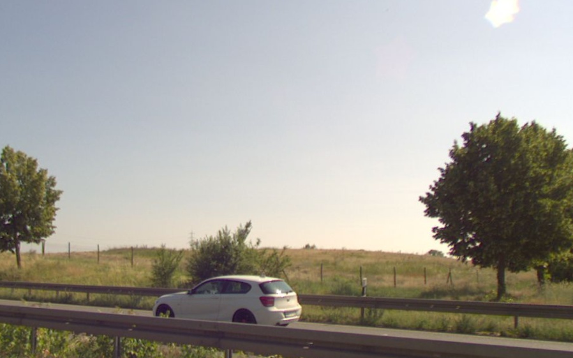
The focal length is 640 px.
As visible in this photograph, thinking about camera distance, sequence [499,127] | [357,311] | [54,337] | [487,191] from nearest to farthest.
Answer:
[54,337], [357,311], [487,191], [499,127]

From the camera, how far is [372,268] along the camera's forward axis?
6987 centimetres

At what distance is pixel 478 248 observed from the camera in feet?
90.9

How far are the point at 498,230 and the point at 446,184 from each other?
286 centimetres

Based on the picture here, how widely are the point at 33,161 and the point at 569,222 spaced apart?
2760 cm

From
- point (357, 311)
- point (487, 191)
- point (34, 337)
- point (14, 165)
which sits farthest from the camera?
point (14, 165)

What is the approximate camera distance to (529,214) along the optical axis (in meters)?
27.8

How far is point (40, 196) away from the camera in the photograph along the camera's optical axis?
34.8 meters

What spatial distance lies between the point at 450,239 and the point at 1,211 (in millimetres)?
23547

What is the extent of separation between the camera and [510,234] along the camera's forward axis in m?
27.0

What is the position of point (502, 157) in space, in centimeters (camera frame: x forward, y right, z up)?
(2992, 921, 77)

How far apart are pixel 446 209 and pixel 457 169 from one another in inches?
68.1

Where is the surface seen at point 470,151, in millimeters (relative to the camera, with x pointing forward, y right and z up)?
(29075, 7675, 1036)

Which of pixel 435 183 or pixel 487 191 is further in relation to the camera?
pixel 435 183

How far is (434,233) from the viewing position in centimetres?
2879

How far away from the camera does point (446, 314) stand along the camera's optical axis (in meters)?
18.1

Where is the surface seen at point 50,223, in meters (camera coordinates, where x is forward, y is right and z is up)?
(37.00, -14.33, -2.56)

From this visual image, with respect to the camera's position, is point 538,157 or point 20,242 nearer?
point 538,157

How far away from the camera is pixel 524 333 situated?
15.7 meters

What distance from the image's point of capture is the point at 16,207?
34230mm

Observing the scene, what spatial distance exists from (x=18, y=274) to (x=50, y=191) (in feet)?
16.9

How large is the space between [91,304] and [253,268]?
657 cm

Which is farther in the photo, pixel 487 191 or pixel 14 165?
pixel 14 165
